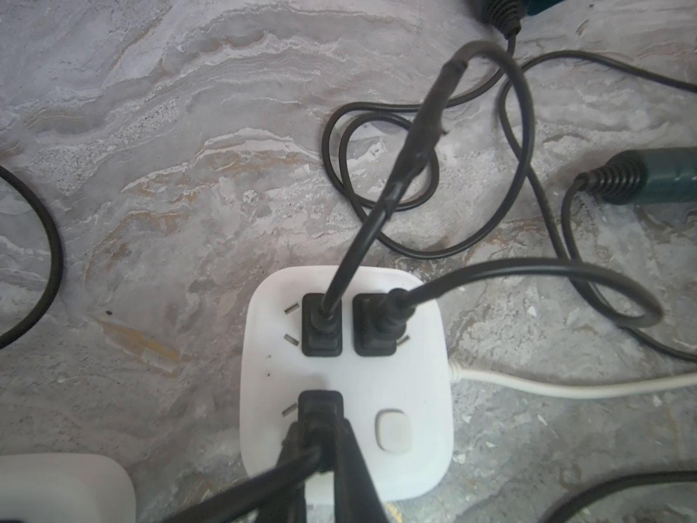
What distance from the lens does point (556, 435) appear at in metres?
0.172

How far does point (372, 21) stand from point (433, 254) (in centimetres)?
17.9

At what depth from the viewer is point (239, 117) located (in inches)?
7.44

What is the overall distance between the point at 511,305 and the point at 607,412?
0.246 ft

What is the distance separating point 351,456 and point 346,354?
53 millimetres

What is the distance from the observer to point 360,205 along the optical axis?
18.4 centimetres

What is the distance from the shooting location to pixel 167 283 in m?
0.153

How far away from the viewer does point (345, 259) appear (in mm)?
91

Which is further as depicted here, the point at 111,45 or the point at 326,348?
the point at 111,45

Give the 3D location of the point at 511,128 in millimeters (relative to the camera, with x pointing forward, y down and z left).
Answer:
(224, -89, -115)

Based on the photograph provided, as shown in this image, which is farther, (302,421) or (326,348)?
(326,348)

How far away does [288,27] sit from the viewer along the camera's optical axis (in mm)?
216

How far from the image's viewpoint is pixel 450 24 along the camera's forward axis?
24.5 centimetres

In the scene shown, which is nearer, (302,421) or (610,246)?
(302,421)

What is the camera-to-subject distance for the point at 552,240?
206 mm

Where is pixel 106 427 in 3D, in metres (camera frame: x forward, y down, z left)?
(0.130, 0.076, 0.118)

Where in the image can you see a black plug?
(320, 403)

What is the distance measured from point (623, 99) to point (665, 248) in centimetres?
11.7

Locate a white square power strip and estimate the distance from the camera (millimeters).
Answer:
(421, 408), 134 millimeters
